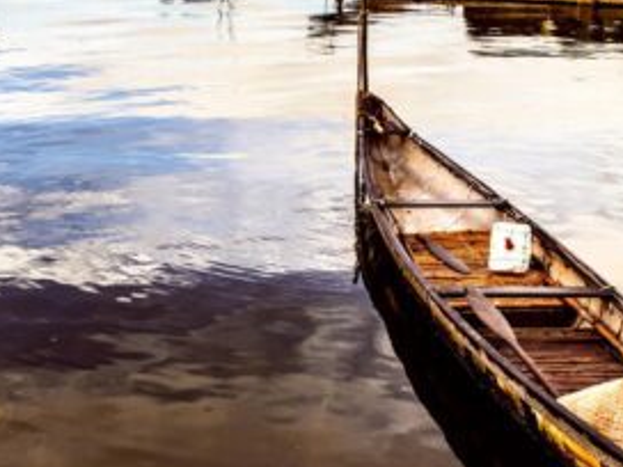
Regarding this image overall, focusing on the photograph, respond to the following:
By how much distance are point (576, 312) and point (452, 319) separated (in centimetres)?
172

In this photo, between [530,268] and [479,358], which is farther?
[530,268]

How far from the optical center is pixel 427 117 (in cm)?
2199

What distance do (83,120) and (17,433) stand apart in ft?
45.8

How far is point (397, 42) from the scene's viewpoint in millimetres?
35485

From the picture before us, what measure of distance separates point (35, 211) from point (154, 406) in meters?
6.80

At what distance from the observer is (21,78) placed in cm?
2737

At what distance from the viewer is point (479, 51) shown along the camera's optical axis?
32325mm

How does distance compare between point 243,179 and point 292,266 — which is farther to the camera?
point 243,179

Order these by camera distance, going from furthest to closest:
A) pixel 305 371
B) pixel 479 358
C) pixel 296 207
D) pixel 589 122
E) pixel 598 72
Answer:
pixel 598 72
pixel 589 122
pixel 296 207
pixel 305 371
pixel 479 358

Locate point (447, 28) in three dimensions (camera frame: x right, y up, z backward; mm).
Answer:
(6036, 9069, -39108)

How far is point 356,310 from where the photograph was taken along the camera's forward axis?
11451mm

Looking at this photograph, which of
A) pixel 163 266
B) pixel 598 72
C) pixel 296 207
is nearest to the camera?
pixel 163 266

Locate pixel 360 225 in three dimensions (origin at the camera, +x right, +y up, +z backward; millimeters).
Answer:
(779, 142, -14275)

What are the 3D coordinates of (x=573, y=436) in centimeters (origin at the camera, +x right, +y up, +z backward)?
(195, -149, -687)

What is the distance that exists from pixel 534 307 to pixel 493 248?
114 cm

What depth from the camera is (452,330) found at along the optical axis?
345 inches

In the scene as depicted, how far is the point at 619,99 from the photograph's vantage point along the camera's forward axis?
921 inches

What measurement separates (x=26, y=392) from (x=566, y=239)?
8.06 m

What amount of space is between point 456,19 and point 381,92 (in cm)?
1850

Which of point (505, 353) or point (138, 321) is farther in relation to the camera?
point (138, 321)

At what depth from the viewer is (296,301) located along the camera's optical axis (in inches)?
458

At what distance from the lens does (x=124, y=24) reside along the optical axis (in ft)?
135
